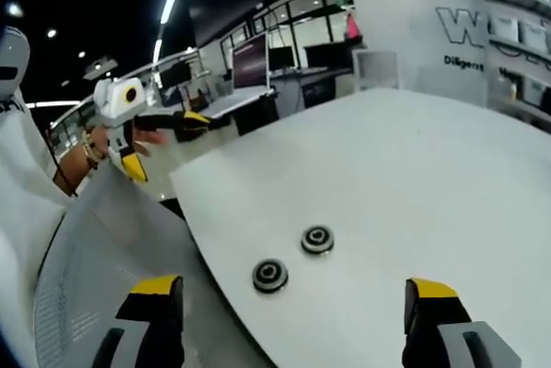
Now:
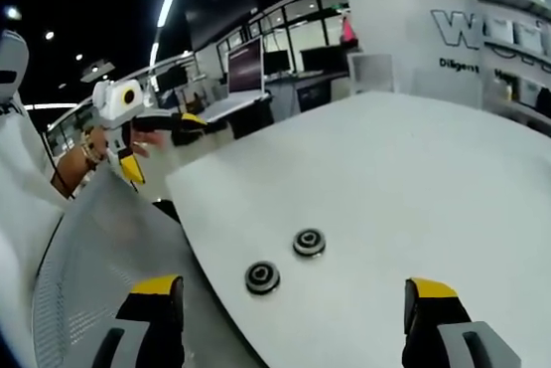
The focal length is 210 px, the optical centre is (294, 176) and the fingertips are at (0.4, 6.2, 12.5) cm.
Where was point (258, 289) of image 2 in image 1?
[266, 288]
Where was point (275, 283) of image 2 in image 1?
[282, 281]
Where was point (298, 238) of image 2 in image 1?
[306, 235]
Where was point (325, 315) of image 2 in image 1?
[333, 314]
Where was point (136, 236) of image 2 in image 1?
[139, 233]
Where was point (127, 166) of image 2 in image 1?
[129, 164]
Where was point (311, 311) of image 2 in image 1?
[319, 310]
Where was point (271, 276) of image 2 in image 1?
[279, 275]
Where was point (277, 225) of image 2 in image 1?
[282, 222]
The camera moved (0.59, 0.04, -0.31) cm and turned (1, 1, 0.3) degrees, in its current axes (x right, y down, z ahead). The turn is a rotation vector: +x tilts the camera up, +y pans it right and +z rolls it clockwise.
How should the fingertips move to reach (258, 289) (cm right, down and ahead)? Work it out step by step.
Match in image 1: (266, 288)
Lens distortion: too large to triangulate
Estimated depth: about 21.6 cm
Right of the camera: about -4.1 cm
Down from the camera: about 13.1 cm
From the fingertips = (right, down, depth) - fingertips = (-4.1, 13.1, 21.6) - (0.4, 6.2, 12.5) = (-4.5, 6.9, 9.1) cm
Between the fingers? no
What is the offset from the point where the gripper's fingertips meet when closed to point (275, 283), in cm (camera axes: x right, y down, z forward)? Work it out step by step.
Match in image 1: (282, 281)
Lens distortion: small
With the camera's turn undone = (282, 281) rotated by (-1, -1, -0.3) degrees = (279, 286)
Shift in x = 279 - 275 = 4 px, too small to triangulate
Estimated depth: about 22.2 cm
Right of the camera: about -2.2 cm
Down from the camera: about 12.4 cm
From the fingertips = (right, down, depth) - fingertips = (-2.2, 12.4, 22.2) - (0.4, 6.2, 12.5) = (-2.6, 6.2, 9.7) cm
Between the fingers? no
